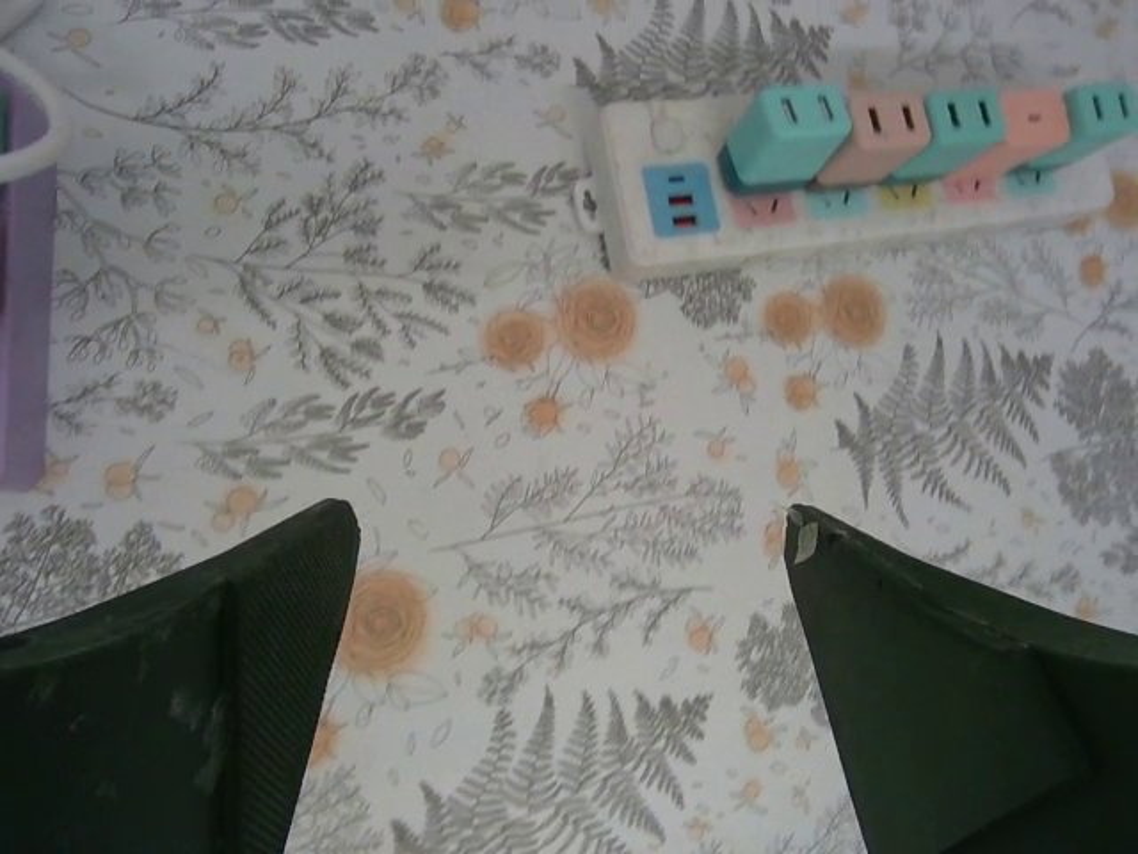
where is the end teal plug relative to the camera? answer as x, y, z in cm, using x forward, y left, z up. (28.8, -9.5, 12.1)
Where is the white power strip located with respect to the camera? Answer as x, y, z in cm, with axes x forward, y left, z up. (31.8, -2.6, 11.3)
